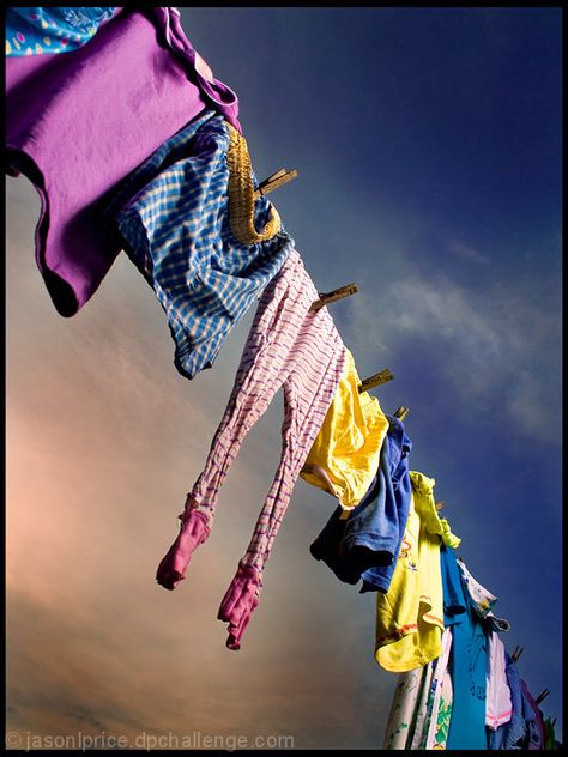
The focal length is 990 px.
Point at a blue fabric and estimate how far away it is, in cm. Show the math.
Position in the image: (195, 240)
Endpoints: (176, 134), (210, 367)
Span in the image = √((210 − 176)² + (367 − 134)²) = 235 px
Physical span ≈ 27.5 cm
Depth = focal length × physical span ÷ span in the image = 990 × 27.5 ÷ 235 = 115.9 cm
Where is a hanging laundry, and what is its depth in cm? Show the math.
Position in the image: (257, 380)
Endpoints: (228, 646), (300, 258)
Span in the image = √((300 − 228)² + (646 − 258)²) = 395 px
Physical span ≈ 54.0 cm
Depth = focal length × physical span ÷ span in the image = 990 × 54.0 ÷ 395 = 135.3 cm
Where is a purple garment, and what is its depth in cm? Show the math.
Position in the image: (100, 134)
Endpoints: (40, 268), (159, 7)
Span in the image = √((159 − 40)² + (268 − 7)²) = 287 px
Physical span ≈ 31.3 cm
Depth = focal length × physical span ÷ span in the image = 990 × 31.3 ÷ 287 = 108.0 cm
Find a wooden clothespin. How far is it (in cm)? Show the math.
Position in the image: (333, 296)
Endpoints: (309, 308), (357, 286)
Span in the image = √((357 − 309)² + (308 − 286)²) = 53 px
Physical span ≈ 7.8 cm
Depth = focal length × physical span ÷ span in the image = 990 × 7.8 ÷ 53 = 145.7 cm
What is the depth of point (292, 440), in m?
1.378
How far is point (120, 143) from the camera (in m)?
1.102
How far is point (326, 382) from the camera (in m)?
1.479
